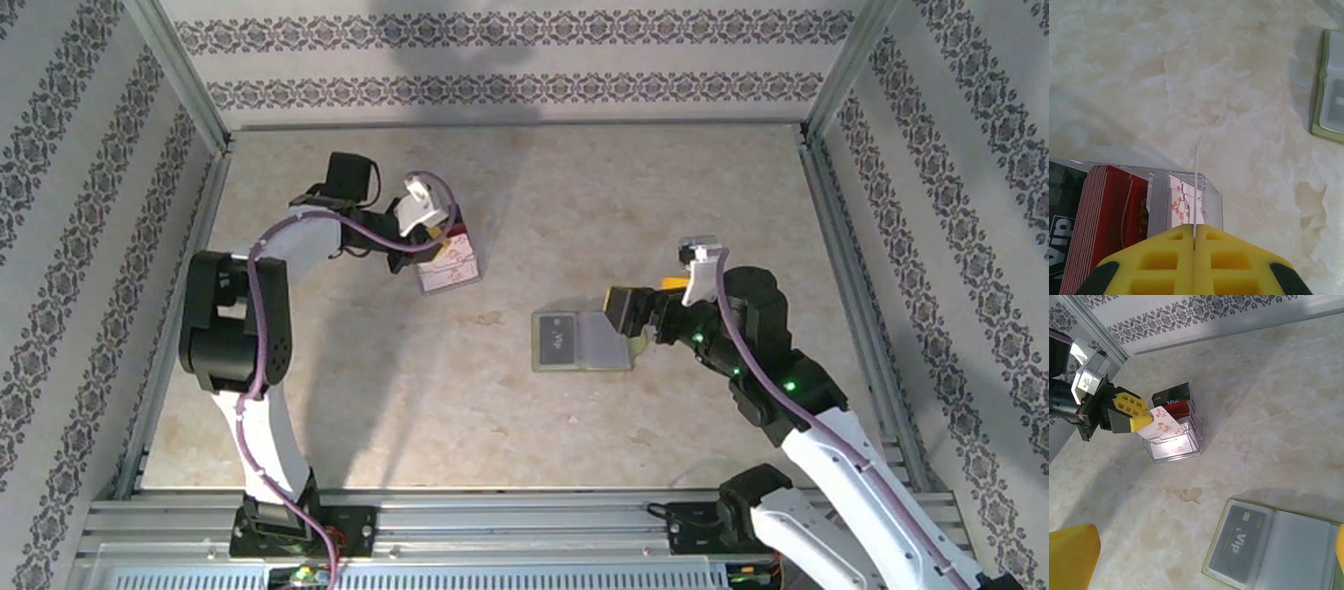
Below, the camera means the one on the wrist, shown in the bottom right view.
<question>Up or down in my own frame, to aim at the dark card near (1236,544)?</question>
<answer>Down</answer>
<question>how far left or right do the fingers have to go to be in line with the dark card near (1236,544)</question>
<answer>0.025 metres right</answer>
<question>By how much should the gripper move forward to bring its tips level with the dark card near (1236,544)?</question>
<answer>Approximately 0.150 metres</answer>
